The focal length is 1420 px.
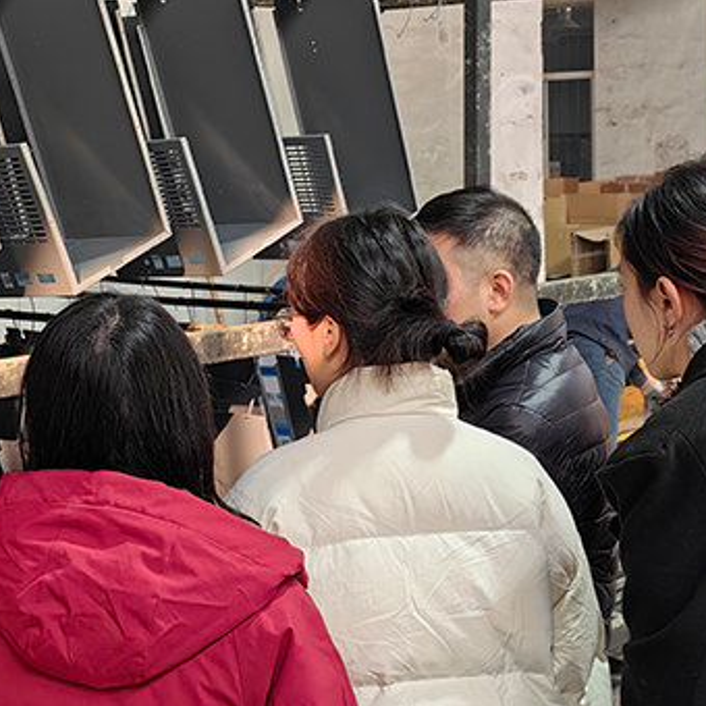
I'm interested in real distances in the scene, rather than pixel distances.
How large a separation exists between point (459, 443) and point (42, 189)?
1.44m

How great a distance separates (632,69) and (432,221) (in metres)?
13.0

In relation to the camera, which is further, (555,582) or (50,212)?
(50,212)

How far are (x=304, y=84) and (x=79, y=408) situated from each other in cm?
258

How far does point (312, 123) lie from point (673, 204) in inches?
89.2

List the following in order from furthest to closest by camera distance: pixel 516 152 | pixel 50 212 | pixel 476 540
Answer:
pixel 516 152, pixel 50 212, pixel 476 540

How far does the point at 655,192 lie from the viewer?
1775mm

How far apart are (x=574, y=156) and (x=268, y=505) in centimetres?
1820

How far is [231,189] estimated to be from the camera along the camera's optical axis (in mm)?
3505

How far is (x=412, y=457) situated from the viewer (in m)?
1.79

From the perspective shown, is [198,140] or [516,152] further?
[516,152]

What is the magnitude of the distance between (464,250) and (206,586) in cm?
139

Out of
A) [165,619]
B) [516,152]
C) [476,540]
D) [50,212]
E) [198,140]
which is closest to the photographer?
[165,619]

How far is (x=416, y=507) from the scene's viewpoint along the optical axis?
1.78 metres

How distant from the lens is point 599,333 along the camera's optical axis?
13.3 feet

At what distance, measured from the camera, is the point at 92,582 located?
1.39 m

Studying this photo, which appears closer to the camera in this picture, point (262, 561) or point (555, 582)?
point (262, 561)

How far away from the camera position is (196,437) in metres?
1.53

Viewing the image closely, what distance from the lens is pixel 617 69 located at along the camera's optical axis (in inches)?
596

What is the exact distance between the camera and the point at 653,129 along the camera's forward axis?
15.0m

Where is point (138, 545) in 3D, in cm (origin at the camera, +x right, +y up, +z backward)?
(-21, -19, -141)

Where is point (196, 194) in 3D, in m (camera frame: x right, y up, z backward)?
(-0.36, 0.37, -3.25)

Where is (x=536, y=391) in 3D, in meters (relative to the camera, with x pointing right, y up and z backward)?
(0.32, -0.07, -2.54)
